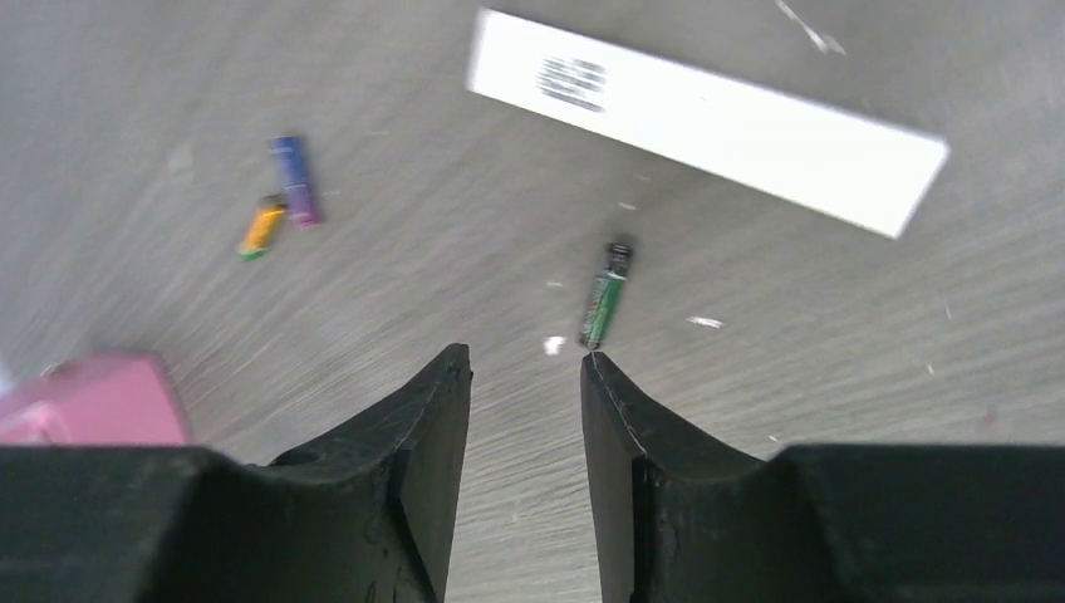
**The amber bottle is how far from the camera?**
not visible

**At which pixel can you see the dark green-banded battery, and how far away, in mm?**
604,297, 213 millimetres

**Point to the purple battery, then give the depth in mm.**
297,181, 259 millimetres

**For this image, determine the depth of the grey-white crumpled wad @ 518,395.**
not visible

**Edge to edge, how wide is the flat white cover strip @ 703,119?**
~29 millimetres

